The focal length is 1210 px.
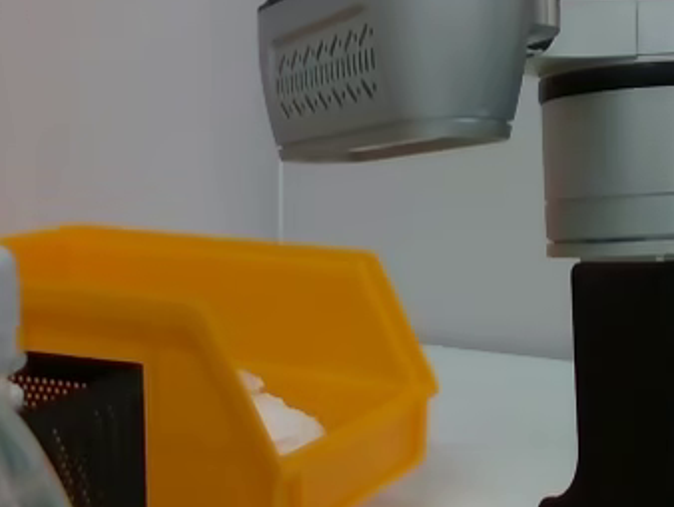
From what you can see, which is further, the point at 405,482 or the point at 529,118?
the point at 529,118

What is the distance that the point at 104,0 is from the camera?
2.444 feet

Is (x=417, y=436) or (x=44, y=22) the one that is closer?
(x=417, y=436)

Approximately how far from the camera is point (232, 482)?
45.7cm

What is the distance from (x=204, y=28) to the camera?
84.1 cm

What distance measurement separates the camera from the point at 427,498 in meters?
0.585

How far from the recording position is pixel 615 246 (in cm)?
27.0

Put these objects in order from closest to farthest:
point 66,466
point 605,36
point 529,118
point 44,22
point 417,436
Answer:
point 605,36, point 66,466, point 417,436, point 44,22, point 529,118

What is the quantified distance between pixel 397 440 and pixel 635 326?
267mm

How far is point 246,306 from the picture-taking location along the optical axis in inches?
23.13

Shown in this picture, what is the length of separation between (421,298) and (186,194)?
19.4 centimetres

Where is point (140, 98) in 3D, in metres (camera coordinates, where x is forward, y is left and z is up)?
(0.781, 0.123, 0.098)

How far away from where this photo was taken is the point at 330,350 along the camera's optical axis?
570mm

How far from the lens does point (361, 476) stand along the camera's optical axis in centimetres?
50.0

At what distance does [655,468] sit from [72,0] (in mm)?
534

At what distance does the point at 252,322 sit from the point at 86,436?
0.217 meters

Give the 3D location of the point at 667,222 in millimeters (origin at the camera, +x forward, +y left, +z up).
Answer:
(265, -73, 7)
